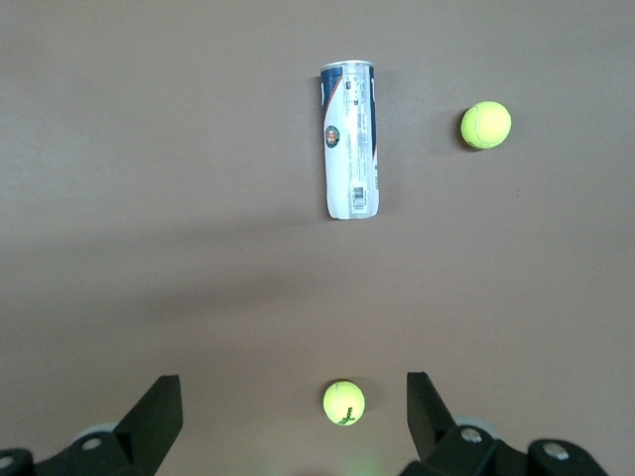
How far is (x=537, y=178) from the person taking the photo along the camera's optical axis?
23.53 inches

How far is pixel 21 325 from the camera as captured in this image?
62.8 centimetres

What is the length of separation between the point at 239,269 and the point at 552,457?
0.557m

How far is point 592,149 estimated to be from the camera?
0.590 m

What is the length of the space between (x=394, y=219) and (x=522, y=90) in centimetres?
27.0

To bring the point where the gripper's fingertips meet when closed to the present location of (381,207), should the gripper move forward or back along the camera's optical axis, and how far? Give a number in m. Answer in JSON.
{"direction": "forward", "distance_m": 0.440}

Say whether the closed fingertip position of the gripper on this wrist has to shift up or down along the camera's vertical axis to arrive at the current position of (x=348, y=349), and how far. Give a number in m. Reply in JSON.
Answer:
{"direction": "down", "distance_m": 0.126}

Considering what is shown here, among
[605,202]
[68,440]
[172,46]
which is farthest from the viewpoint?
[68,440]

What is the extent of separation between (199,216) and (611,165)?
0.650 meters

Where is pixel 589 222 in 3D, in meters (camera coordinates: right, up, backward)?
(0.435, 0.027, -0.613)

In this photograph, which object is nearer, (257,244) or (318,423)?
(257,244)

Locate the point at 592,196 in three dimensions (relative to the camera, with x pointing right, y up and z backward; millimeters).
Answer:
(434, 68, -605)

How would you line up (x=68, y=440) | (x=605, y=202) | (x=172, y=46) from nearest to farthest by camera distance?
(x=172, y=46)
(x=605, y=202)
(x=68, y=440)

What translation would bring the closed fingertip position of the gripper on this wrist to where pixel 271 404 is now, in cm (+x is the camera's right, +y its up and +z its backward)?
(-7.4, -22.7, -50.2)

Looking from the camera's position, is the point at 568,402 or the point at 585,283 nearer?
the point at 585,283

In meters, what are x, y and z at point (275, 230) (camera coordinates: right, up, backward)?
(-0.070, 0.014, -0.607)

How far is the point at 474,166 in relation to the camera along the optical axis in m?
0.592

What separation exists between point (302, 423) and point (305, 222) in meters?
0.359

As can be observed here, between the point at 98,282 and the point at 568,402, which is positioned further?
the point at 568,402

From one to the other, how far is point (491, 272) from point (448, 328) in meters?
0.117

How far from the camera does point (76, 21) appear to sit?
54.1cm

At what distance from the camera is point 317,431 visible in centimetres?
67.9

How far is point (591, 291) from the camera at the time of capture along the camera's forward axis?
63.7cm

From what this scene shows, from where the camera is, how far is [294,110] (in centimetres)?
57.2

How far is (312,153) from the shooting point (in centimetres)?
58.6

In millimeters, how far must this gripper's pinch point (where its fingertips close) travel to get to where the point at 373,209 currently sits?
404

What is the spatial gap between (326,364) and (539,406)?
0.389m
